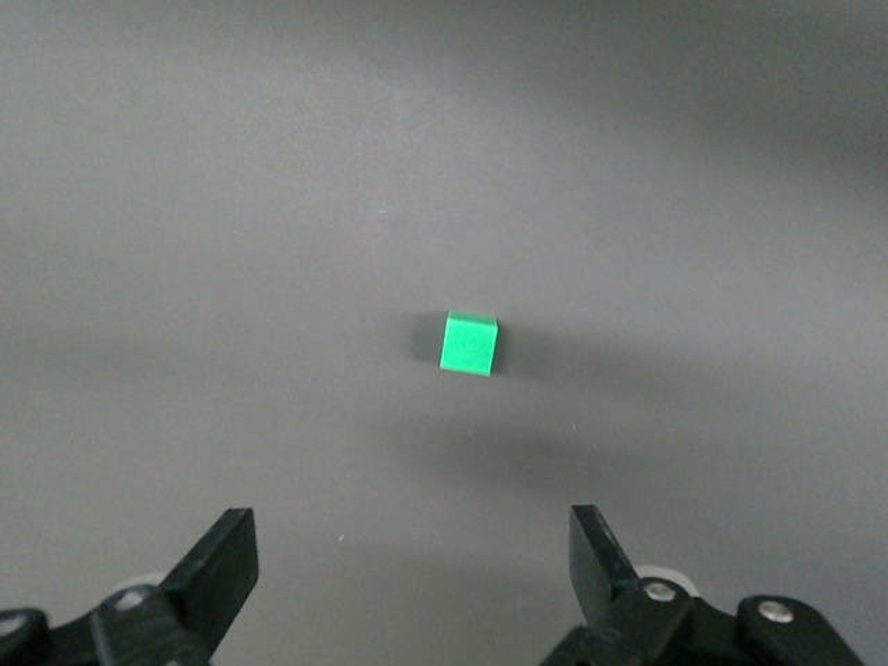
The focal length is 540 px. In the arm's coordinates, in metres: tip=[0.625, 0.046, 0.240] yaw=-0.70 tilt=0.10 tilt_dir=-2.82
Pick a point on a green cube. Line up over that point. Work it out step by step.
Green cube: pixel (469, 333)
Going straight down, the gripper lands at: (452, 364)
Error right in the picture ≈ 0.014 m
Error up in the picture ≈ 0.029 m
Picture right, in the arm's axes = (cos(yaw), sin(yaw)) = (cos(-0.70), sin(-0.70)) = (0.765, -0.644)
Picture up, in the arm's axes = (-sin(yaw), cos(yaw)) = (0.644, 0.765)
Move = error right × picture right + error up × picture up = 0.014 × (0.765, -0.644) + 0.029 × (0.644, 0.765) = (0.029, 0.013) m
Goal = tip + move = (0.625, 0.046) + (0.029, 0.013) = (0.654, 0.059) m
Length of the move = √(0.029² + 0.013²) = 0.032 m
Already lined up (within 0.02 m)? 0.032 ≥ 0.02, so no
